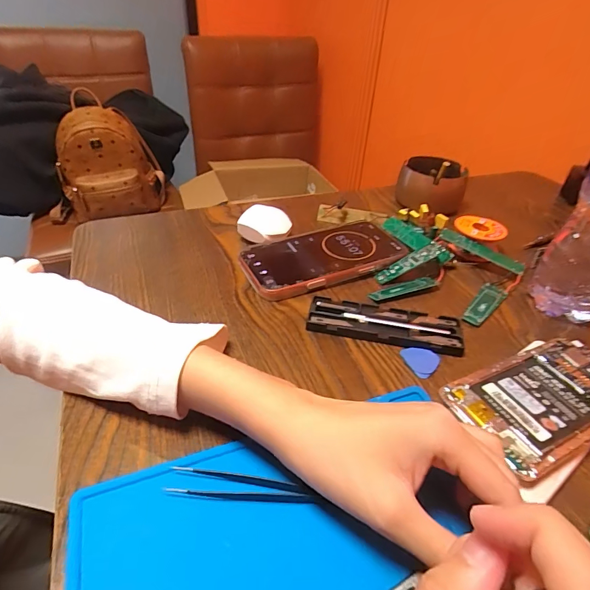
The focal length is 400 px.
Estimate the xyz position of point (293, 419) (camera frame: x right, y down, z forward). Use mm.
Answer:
(-1, 66, 212)

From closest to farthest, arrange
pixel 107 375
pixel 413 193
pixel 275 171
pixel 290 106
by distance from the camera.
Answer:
pixel 107 375, pixel 413 193, pixel 275 171, pixel 290 106

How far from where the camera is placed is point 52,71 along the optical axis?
1143mm

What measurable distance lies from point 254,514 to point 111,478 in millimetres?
85

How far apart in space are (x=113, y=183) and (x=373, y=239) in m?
0.805

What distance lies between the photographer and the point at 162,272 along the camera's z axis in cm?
38.9

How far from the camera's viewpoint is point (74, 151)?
94.5cm

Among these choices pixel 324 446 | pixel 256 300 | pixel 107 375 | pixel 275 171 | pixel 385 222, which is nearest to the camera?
pixel 324 446

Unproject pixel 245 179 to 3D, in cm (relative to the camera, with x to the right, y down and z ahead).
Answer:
(-13.6, -31.9, 110.6)

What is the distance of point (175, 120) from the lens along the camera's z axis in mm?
1219

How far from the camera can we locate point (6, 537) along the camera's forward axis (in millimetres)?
384

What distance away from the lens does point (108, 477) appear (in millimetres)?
229

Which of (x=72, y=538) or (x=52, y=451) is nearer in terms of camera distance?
(x=72, y=538)

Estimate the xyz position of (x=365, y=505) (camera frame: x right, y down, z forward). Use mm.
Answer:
(32, 96, 183)

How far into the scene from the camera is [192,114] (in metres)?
1.181

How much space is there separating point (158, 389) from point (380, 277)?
0.242 m

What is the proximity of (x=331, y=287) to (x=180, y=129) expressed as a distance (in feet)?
3.472

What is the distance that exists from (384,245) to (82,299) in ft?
0.943

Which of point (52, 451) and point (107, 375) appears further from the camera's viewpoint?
point (52, 451)

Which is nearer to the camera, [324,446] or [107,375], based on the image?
[324,446]

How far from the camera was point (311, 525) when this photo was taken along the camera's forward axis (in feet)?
0.703

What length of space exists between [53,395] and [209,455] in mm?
1251

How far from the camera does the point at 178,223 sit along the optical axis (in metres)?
0.467
